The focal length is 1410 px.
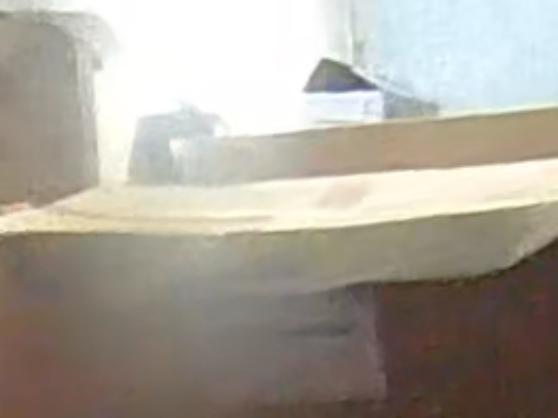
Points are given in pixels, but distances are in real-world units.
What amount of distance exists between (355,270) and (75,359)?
0.850ft

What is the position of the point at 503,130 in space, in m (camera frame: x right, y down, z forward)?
(0.330, -0.115, 2.050)

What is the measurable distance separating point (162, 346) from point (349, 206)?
284 mm

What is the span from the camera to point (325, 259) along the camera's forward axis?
42.62 inches

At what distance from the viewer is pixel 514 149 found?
2051 mm

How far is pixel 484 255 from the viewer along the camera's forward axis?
1043 mm

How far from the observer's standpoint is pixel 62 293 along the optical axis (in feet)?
3.844

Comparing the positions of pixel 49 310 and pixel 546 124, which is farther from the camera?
pixel 546 124

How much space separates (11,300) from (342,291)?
0.961 feet

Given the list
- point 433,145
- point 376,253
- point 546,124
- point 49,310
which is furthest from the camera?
point 433,145

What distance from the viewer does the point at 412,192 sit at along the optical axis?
136.3 centimetres

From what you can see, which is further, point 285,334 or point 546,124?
point 546,124

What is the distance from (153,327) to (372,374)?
187mm

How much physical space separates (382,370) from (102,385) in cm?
24.1

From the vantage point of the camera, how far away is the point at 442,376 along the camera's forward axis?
1059 millimetres

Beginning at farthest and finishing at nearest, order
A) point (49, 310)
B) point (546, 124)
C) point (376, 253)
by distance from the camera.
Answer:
point (546, 124) > point (49, 310) > point (376, 253)

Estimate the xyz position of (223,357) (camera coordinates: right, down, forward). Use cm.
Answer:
(-4.4, 11.8, 112.2)

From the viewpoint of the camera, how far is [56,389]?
118.1 cm

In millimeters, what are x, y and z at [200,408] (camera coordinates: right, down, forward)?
(-62, 159, 1128)

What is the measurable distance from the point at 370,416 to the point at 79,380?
25.2 cm

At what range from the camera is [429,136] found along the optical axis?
2.286 m

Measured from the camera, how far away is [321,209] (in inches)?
52.77
